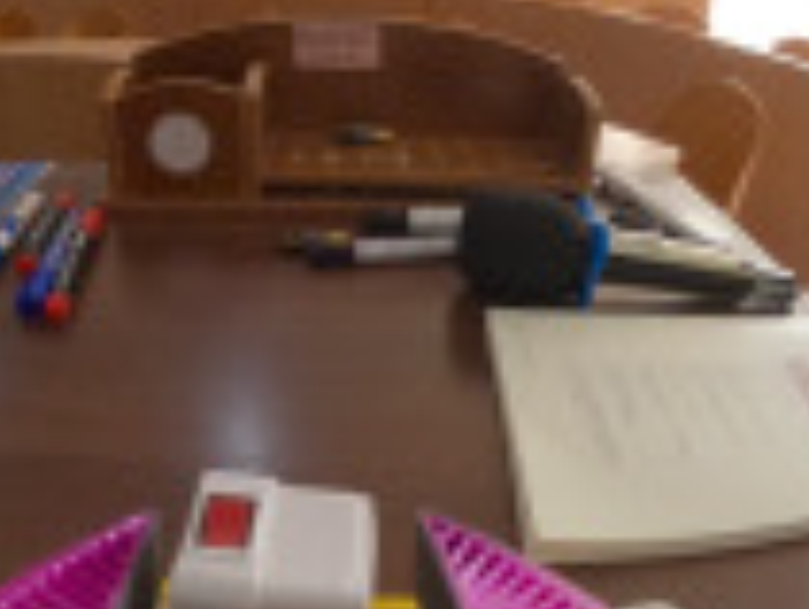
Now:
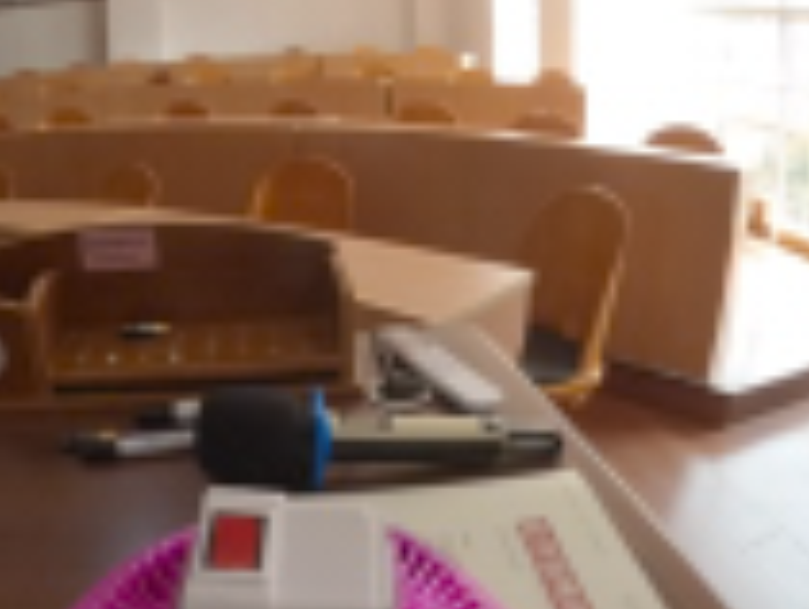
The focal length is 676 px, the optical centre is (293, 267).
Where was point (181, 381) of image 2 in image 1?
[408, 188]
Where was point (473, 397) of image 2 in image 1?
[712, 235]
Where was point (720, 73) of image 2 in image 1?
out of view
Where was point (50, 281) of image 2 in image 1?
[262, 70]
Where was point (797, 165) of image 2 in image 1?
out of view
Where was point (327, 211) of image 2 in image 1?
hidden
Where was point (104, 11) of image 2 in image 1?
out of view
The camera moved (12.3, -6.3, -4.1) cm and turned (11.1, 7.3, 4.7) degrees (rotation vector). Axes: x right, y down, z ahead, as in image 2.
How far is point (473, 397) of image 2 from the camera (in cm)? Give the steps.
Match in image 1: (712, 235)
Lens distortion: too large to triangulate
Depth ≈ 54.1 cm
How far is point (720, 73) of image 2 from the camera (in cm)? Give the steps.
Match in image 1: out of view, so can't triangulate
Depth ≈ 414.4 cm
